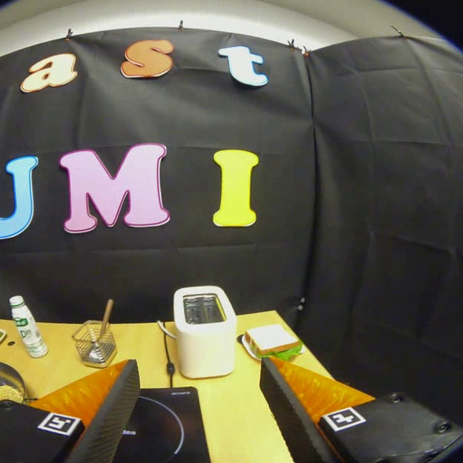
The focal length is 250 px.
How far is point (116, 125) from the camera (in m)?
0.721
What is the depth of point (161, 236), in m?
0.851
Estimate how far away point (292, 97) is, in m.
0.844
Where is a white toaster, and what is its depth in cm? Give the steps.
Location: (204, 313)
Endpoints: (178, 334), (236, 328)
Size in the image = sqrt((236 - 178)^2 + (334 - 328)^2) = 58 px
Physical size ≈ 11.5 cm
Distance from the camera = focal length * physical size / size in the image = 250 * 11.5 / 58 = 49.6 cm
